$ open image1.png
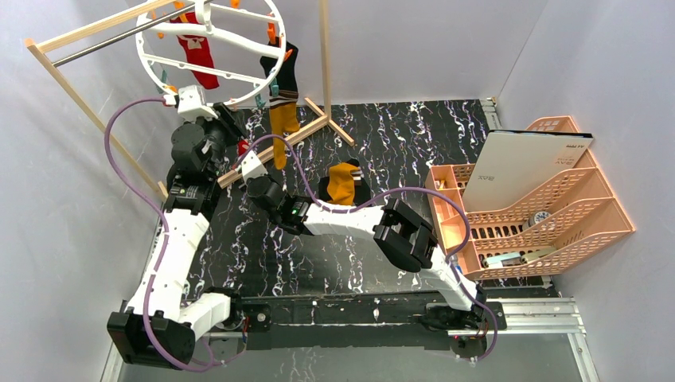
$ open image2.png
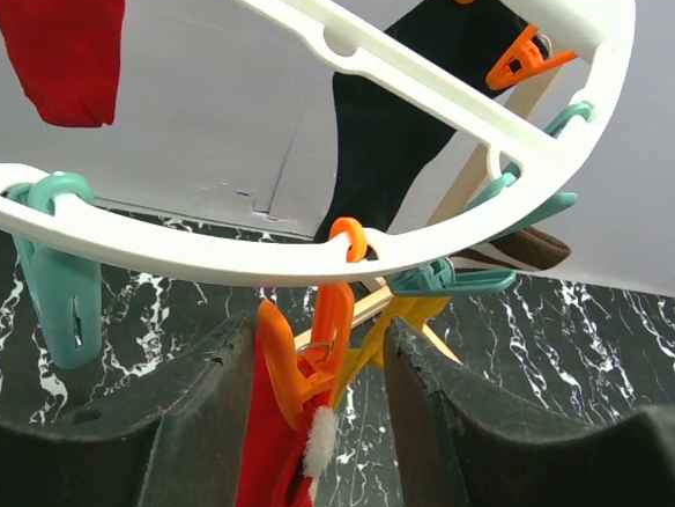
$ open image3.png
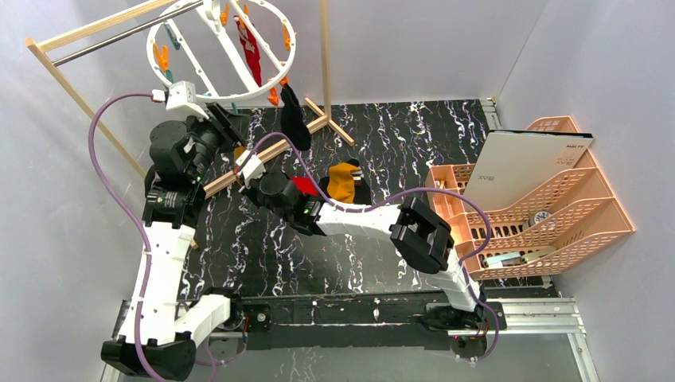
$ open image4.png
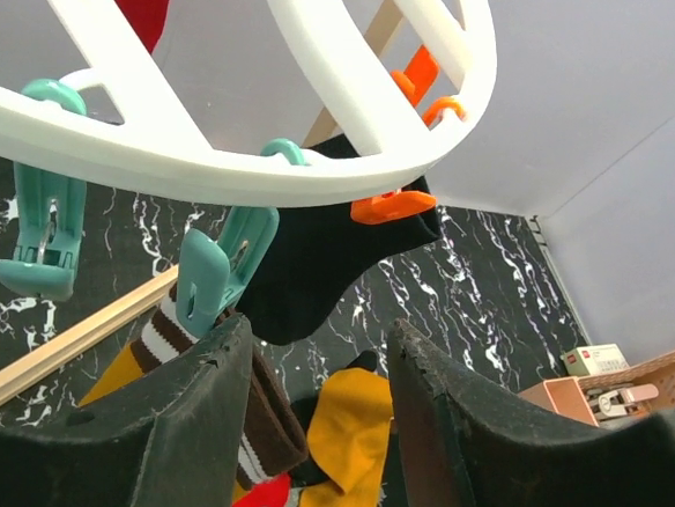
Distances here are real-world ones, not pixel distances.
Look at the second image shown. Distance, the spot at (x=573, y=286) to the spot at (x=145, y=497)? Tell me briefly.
Just about 83.3 cm.
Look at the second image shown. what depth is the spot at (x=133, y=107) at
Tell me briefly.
Approximately 54.0 cm.
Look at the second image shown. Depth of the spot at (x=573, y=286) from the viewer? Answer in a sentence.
I'd say 79.2 cm.
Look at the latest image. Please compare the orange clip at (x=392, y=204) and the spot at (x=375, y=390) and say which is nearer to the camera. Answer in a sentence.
The orange clip at (x=392, y=204) is nearer.
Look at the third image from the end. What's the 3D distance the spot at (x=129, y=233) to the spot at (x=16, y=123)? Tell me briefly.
Looks like 56.0 cm.
